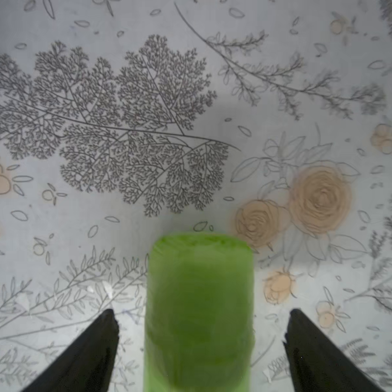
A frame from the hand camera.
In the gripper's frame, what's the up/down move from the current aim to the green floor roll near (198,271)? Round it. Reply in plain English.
Approximately 1 inch up.
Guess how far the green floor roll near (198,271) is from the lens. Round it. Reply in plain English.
I'd estimate 3 inches.
